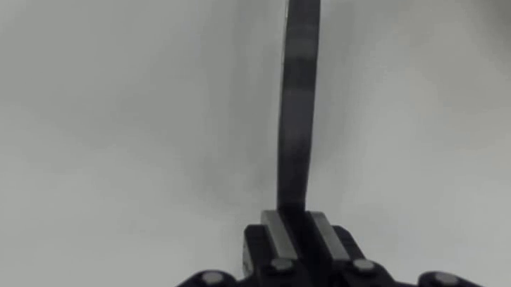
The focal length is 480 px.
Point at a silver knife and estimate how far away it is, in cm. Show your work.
Location: (299, 93)
Edge pixels: (280, 94), (314, 96)
Size in pixels = √((314 − 280)² + (96 − 94)²) = 34 px
Real size ≈ 1.1 cm
Depth = focal length × real size / size in pixels = 480 × 1.1 / 34 = 15.5 cm
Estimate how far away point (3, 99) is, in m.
0.175
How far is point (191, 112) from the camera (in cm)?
17.6
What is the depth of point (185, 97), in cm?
17.5
